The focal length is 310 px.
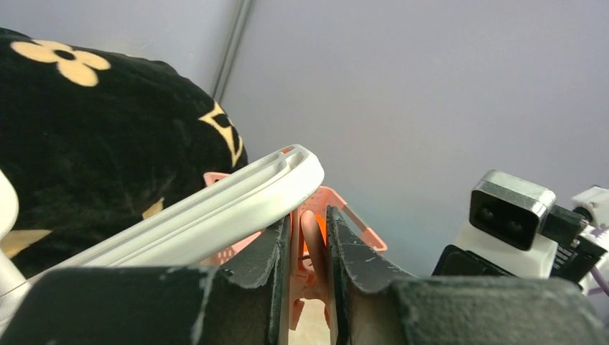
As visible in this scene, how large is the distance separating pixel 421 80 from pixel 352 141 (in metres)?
0.201

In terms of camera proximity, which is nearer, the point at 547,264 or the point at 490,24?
the point at 547,264

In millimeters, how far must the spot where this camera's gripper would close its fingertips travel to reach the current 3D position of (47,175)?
304

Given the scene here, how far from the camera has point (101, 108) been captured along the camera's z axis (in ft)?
1.208

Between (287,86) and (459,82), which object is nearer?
(459,82)

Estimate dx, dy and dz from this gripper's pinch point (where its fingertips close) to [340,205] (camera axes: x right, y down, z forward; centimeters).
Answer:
(6.5, 5.0, 51.3)

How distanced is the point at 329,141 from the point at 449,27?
0.352m

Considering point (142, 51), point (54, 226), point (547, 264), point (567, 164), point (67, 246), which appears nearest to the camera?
point (547, 264)

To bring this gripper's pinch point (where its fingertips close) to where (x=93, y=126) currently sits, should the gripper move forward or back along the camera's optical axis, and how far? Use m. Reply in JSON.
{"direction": "forward", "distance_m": 0.201}

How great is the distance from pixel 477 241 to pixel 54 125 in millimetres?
402

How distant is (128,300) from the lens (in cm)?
3.1

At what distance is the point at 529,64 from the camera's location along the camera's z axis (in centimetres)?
56.6

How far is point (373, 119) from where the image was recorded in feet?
2.348

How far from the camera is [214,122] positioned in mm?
535

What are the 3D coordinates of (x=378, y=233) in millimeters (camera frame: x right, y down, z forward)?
(167, 149, 755)

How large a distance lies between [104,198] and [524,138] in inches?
27.63

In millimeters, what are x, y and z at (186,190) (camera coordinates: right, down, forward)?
(-201, 29, 506)

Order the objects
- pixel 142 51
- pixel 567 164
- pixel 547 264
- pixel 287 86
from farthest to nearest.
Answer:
pixel 287 86, pixel 142 51, pixel 567 164, pixel 547 264

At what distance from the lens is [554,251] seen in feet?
0.652

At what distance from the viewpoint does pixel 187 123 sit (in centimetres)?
49.3

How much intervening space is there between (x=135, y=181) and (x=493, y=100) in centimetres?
63.9

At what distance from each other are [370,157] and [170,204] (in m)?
0.445

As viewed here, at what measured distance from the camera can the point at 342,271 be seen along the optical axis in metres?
0.083

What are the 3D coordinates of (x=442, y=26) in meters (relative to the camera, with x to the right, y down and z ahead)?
(0.268, -0.294, 0.622)

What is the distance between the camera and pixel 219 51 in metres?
0.831

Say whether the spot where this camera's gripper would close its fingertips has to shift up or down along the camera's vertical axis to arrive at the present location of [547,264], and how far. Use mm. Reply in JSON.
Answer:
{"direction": "down", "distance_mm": 40}

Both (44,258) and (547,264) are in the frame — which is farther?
(44,258)
